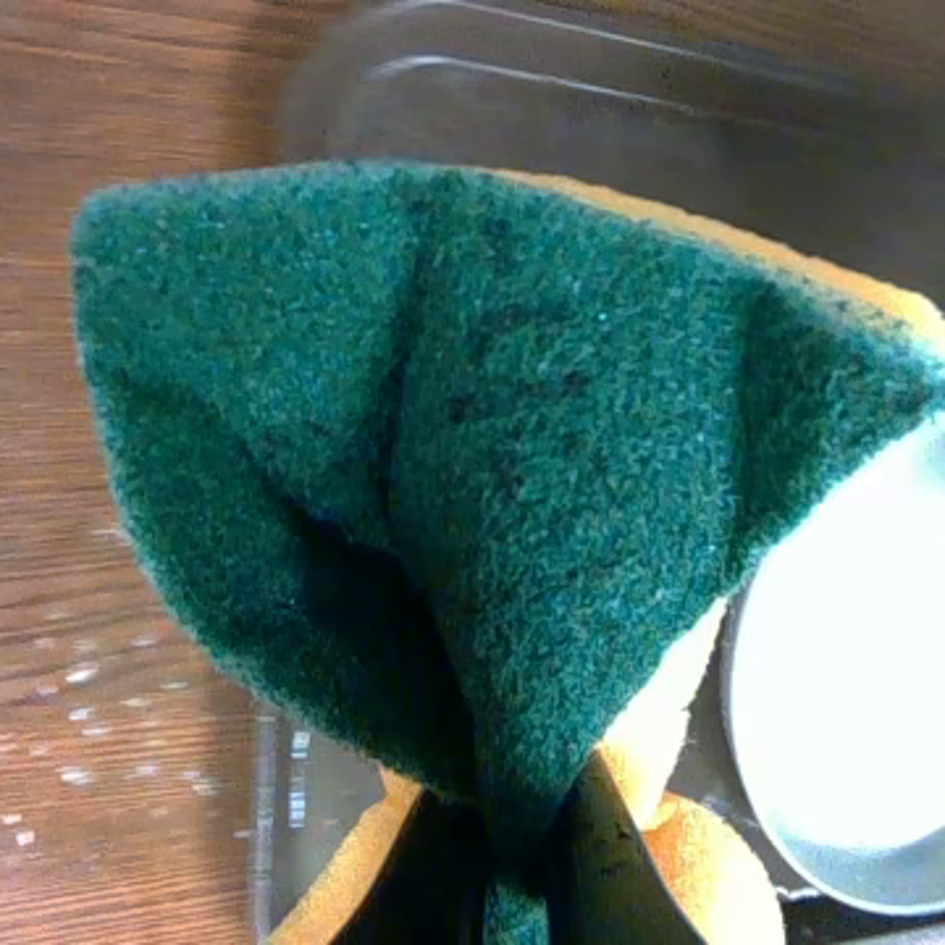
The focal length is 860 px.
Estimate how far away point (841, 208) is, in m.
0.30
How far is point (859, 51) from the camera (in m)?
0.30
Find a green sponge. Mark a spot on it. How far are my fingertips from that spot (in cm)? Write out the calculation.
Where the fingertips would meet: at (520, 776), depth ≈ 9.5 cm
Green sponge: at (486, 395), depth ≈ 7.7 cm
Forward = object depth - fingertip depth = 7.7 - 9.5 = -1.8 cm
Right of the fingertips ≈ -0.3 cm
Down from the fingertips ≈ -4.1 cm
Total distance = √(forward² + right² + down²) = √((-1.8)² + (-0.3)² + (-4.1)²) = 4.5 cm
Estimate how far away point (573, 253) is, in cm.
7.8
